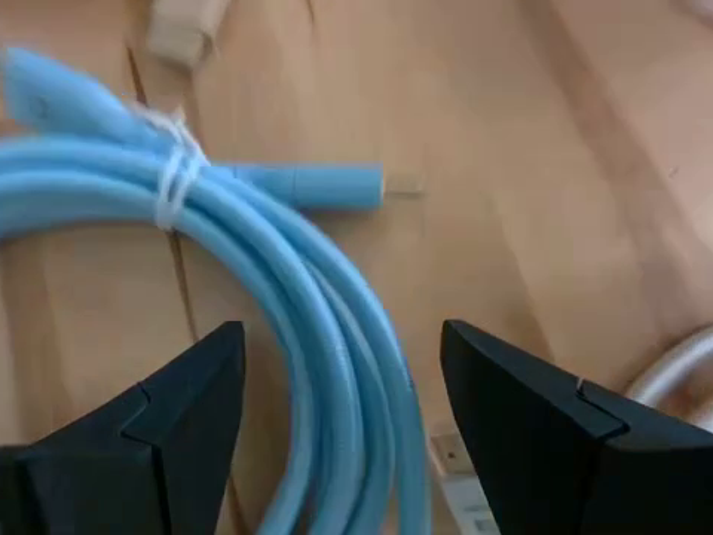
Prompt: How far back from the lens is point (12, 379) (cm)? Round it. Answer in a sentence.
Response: Relative to the camera, point (12, 379) sits at a depth of 11 centimetres.

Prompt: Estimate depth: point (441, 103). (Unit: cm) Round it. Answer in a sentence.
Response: In camera coordinates, point (441, 103) has a depth of 14 centimetres.

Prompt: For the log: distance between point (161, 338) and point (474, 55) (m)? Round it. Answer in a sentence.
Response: The straight-line distance between point (161, 338) and point (474, 55) is 0.12 metres.

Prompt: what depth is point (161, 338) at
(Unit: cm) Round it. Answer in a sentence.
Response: The estimated depth of point (161, 338) from the camera is 11 centimetres.

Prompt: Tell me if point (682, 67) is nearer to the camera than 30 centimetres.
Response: Yes.

